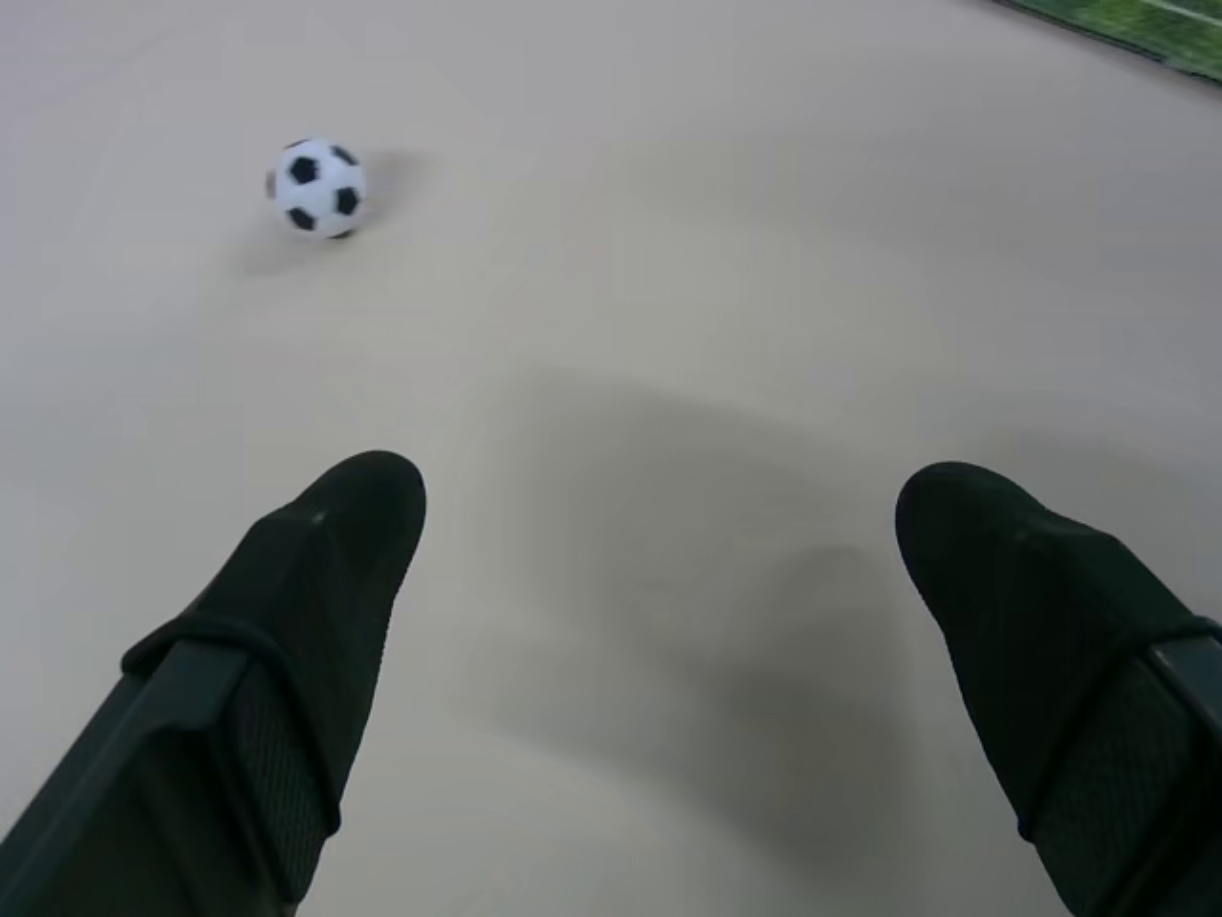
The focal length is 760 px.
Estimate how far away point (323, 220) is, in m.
0.192
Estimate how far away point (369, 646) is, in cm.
8.3
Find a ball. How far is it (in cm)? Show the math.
Pixel: (316, 186)
Opposite edges: (319, 138), (319, 237)
Apparent span = 237 - 138 = 99 px
Actual span ~ 2.6 cm
Depth = focal length * actual span / apparent span = 760 * 2.6 / 99 = 20.0 cm
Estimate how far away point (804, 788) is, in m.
0.100
